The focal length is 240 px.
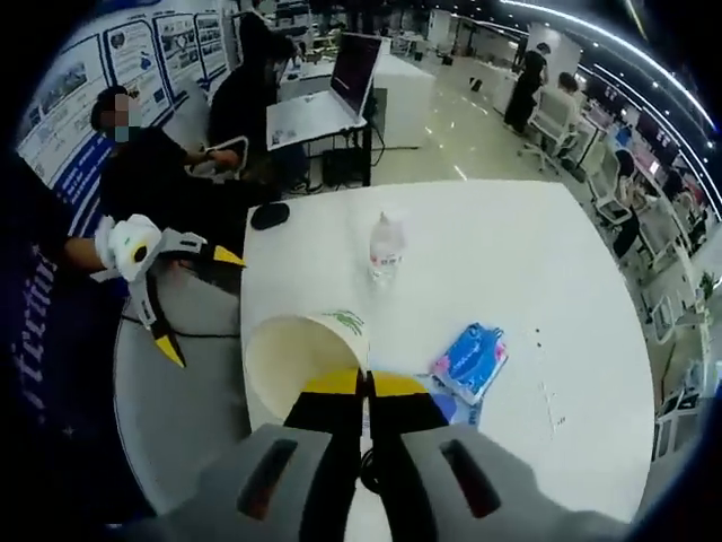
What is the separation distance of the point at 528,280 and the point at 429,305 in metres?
0.274

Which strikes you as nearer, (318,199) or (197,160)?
(318,199)

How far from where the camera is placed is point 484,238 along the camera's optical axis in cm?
53.6

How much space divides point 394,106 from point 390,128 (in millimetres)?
215

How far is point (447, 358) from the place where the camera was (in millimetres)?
373

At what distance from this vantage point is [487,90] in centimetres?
347.8

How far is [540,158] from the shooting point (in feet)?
6.722

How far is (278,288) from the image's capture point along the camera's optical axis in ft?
1.505

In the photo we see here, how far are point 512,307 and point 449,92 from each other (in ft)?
14.743

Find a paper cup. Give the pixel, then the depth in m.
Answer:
(296, 359), 0.113 m

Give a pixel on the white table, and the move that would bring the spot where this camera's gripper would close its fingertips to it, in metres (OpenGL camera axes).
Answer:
(530, 260), offset (0.415, 0.070, -0.378)

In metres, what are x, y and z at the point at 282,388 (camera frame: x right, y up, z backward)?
(-0.045, -0.068, -0.113)

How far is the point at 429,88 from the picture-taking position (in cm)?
147.7

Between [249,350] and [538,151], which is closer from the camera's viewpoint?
[249,350]

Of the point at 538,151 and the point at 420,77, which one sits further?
the point at 538,151

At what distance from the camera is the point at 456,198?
0.607 m

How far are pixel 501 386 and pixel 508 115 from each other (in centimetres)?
362.6

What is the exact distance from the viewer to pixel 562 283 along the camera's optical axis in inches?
18.51

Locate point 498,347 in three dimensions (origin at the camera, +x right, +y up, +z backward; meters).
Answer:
(0.251, -0.153, -0.380)
